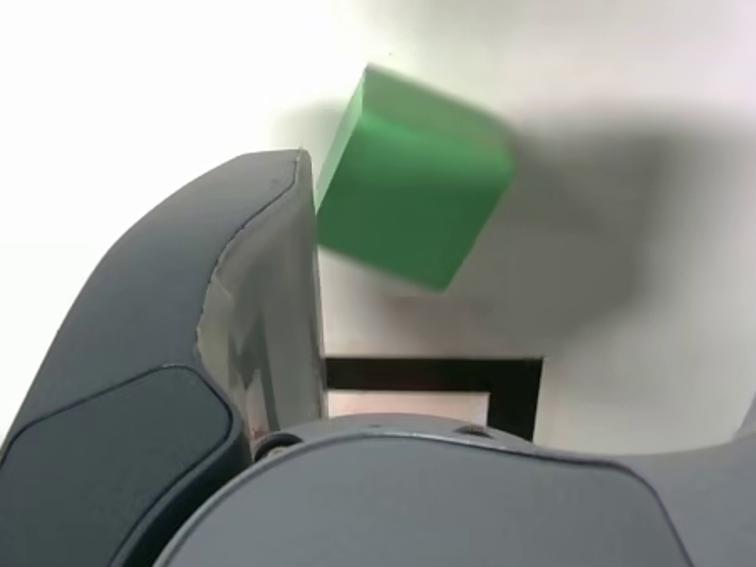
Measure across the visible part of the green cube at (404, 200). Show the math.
True size: about 5.3 cm
Edge pixels: (377, 268), (448, 97)
Size in pixels = sqrt((448 - 377)^2 + (268 - 97)^2) = 185 px
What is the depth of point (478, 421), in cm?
25.1
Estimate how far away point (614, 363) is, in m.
0.229
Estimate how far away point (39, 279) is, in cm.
24.1
